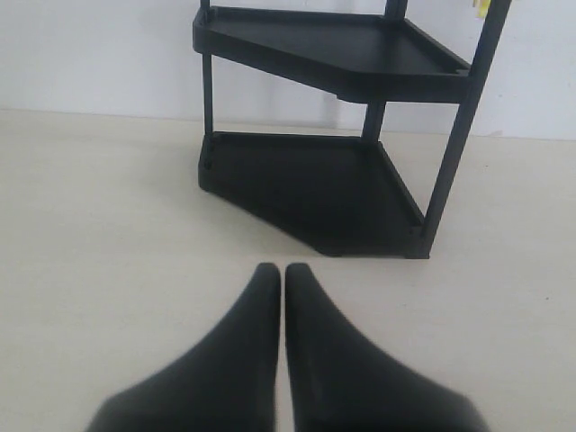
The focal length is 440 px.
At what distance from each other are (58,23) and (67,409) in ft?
1.70

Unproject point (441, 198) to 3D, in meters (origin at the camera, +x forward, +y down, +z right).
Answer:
(0.399, 0.002, 0.139)

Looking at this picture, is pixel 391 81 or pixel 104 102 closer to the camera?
pixel 391 81

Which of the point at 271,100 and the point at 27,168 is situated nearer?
the point at 27,168

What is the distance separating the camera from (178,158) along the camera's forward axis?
1.891ft

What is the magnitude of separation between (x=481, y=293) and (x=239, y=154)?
320mm

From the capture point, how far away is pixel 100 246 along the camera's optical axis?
1.388 feet

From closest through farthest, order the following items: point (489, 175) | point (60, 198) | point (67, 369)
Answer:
point (67, 369)
point (60, 198)
point (489, 175)

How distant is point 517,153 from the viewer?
65.3 cm

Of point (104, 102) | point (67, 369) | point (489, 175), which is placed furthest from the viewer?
point (104, 102)

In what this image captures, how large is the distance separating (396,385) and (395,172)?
489mm

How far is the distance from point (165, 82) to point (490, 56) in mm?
459

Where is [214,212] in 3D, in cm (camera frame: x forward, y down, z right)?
(47.8, 1.8, -7.7)

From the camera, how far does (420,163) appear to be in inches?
23.87

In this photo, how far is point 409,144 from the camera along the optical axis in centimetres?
65.6

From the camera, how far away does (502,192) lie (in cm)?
55.2

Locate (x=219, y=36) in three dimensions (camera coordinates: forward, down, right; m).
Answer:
(0.400, -0.143, -0.060)

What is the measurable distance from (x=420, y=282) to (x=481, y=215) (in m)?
0.15

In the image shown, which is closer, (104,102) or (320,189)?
(320,189)

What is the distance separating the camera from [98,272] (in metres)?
0.39

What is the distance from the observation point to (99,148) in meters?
0.59

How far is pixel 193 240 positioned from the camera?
0.44m

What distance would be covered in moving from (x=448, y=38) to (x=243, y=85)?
11.54 inches
